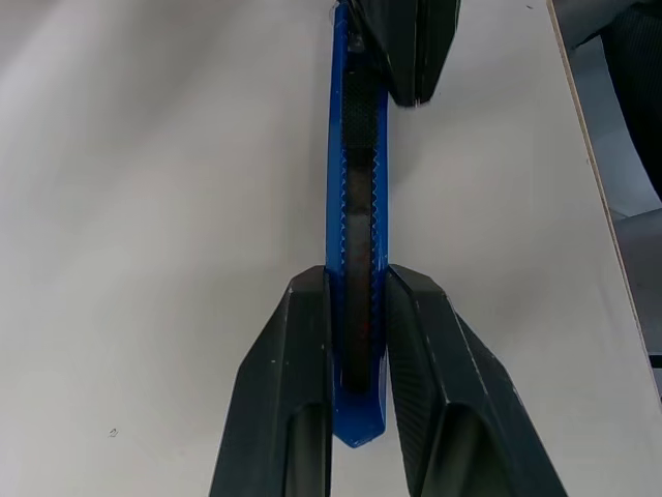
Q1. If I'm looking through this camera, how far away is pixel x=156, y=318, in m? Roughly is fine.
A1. 0.12 metres from the camera.

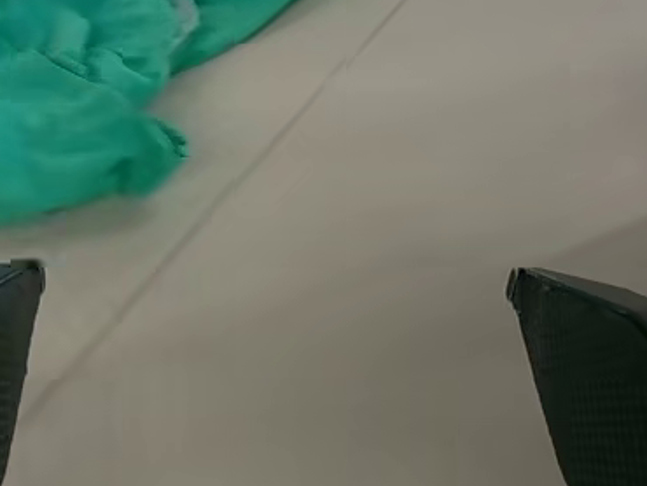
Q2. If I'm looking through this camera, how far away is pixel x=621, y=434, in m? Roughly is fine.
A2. 0.08 metres from the camera.

